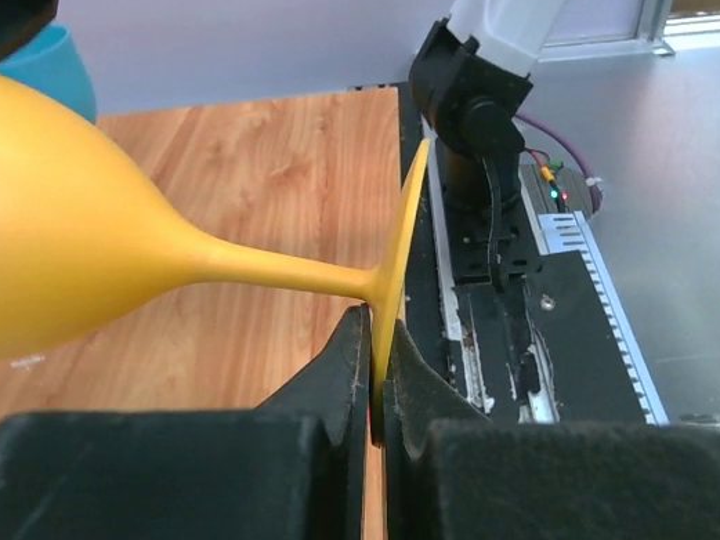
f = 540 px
In this image, the depth of point (223,279) is roughly 13 centimeters.
Seen from the camera, point (459,149) lies at a depth of 40 centimeters.
The real-world distance between point (459,149) and point (701,205) is approximately 23 centimeters.
Looking at point (310,165) and point (470,33), the one further back is point (310,165).
